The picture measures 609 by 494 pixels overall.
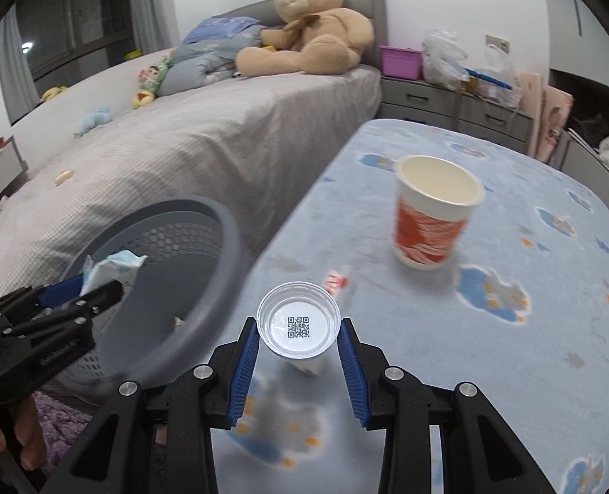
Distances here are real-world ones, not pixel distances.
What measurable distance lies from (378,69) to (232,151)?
1255mm

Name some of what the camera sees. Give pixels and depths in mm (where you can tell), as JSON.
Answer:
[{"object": "basket", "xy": [214, 223]}, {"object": "blue blanket-covered table", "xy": [506, 356], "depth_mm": 137}, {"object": "packet", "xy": [111, 267], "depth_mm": 155}, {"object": "red-and-white paper cup", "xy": [433, 215], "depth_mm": 158}, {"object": "small clear plastic cup", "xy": [297, 322]}]

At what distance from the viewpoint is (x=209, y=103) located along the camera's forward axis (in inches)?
20.81

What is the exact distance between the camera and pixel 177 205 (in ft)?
0.982

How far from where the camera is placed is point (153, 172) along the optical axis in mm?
340

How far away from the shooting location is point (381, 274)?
0.207 metres

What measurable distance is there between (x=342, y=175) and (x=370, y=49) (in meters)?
1.407

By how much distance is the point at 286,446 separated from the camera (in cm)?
11.6

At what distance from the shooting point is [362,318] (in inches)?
7.06

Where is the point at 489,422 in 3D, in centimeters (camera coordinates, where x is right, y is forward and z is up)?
(5.3, 4.4, -4.8)

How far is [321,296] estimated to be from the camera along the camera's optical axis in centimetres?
12.9

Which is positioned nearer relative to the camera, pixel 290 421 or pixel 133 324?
pixel 290 421

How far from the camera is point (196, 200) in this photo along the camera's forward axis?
0.930ft

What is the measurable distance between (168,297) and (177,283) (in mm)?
34

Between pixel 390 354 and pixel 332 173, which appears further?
pixel 332 173

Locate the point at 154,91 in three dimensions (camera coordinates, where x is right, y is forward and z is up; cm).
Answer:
(-96.1, 121.5, 103.5)

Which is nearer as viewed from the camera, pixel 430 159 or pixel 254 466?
pixel 254 466

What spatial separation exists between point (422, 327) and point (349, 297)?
0.203ft
